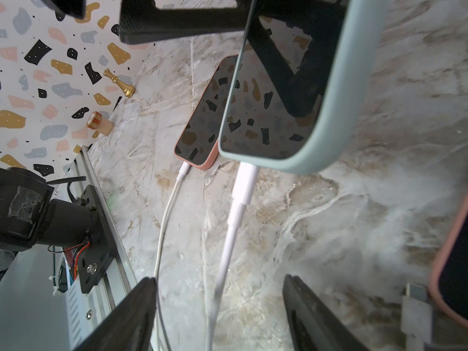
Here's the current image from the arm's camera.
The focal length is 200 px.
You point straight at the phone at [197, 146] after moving 3.1 cm left and 0.9 cm up.
